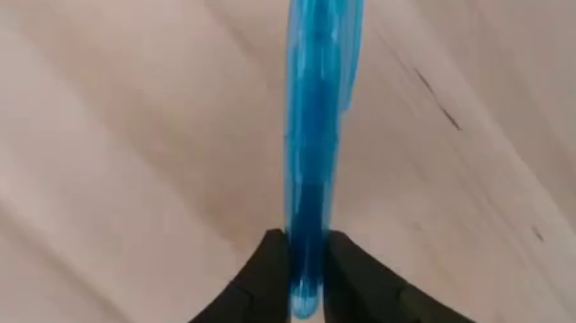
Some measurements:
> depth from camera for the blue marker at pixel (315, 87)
3.4 inches.
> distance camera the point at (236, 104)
5.2 inches.
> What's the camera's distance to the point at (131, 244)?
5.5 inches.
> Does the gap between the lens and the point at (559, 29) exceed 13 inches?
Nope.
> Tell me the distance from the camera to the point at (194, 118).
5.2 inches.
